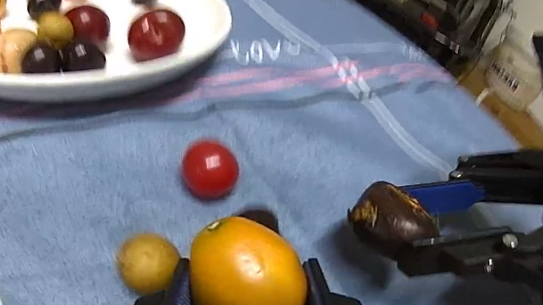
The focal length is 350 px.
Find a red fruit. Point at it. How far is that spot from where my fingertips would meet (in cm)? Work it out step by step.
Where the fingertips would meet: pixel (246, 269), depth ≈ 13.1 cm
Red fruit: pixel (210, 169), depth ≈ 17.1 cm
Ahead = object depth - fingertip depth = 17.1 - 13.1 = 4.0 cm
Right of the fingertips ≈ -1.8 cm
Down from the fingertips ≈ -3.9 cm
Distance = √(ahead² + right² + down²) = √(4.0² + (-1.8)² + (-3.9)²) = 5.9 cm
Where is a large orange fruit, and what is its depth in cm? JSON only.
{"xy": [247, 286], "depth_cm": 9.7}
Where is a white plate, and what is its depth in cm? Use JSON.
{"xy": [190, 55], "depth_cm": 20.5}
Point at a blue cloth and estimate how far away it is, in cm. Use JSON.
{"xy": [75, 186], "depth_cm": 16.3}
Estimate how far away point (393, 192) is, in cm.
15.2
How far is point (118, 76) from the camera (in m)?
0.174
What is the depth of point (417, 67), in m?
0.384
